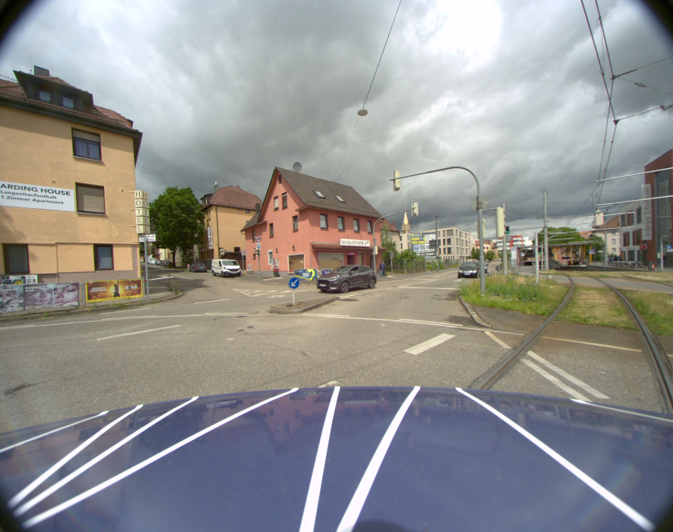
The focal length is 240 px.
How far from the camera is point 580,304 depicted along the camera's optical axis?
31.6ft

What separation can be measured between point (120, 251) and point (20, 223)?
3.23 metres

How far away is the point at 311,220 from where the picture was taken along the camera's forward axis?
20272 mm

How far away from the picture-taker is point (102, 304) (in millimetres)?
9426

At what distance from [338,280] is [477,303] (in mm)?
6419

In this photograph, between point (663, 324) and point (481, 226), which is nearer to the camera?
point (663, 324)

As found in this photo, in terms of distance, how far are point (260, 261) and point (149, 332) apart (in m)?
21.8

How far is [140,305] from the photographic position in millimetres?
10333

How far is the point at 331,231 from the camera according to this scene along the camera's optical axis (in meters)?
21.8

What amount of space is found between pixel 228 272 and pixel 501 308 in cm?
2392

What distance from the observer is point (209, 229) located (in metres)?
38.1

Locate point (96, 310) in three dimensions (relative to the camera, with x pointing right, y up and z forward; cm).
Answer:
(-945, -163, 926)

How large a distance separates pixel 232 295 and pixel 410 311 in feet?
32.9

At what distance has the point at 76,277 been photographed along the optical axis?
10959mm

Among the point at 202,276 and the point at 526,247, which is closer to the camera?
the point at 202,276

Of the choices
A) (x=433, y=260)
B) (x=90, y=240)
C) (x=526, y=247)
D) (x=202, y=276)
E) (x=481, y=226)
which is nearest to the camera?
(x=481, y=226)

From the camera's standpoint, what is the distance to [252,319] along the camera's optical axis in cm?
749

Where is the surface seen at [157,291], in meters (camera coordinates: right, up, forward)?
(-11.76, -1.47, 15.38)

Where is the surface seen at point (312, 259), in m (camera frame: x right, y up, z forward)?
(-2.17, 0.80, 20.33)

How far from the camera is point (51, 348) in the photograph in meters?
5.09

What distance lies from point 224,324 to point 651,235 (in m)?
61.5

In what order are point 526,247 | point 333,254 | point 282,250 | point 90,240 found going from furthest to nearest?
point 526,247 → point 282,250 → point 333,254 → point 90,240

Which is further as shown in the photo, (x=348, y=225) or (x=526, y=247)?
(x=526, y=247)
